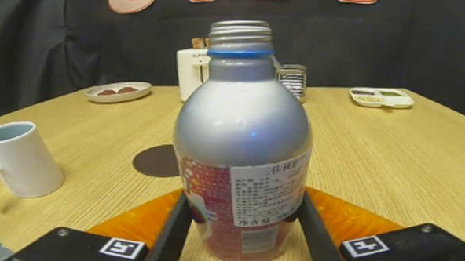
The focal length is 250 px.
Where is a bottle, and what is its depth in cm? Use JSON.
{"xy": [242, 156], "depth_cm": 9.7}
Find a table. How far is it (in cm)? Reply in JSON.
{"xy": [434, 164], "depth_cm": 26.1}
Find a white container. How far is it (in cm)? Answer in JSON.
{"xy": [191, 74], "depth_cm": 66.7}
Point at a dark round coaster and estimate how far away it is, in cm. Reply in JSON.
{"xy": [155, 161], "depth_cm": 33.8}
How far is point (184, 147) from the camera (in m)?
0.108
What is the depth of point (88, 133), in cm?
44.5
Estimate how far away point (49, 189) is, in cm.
21.3
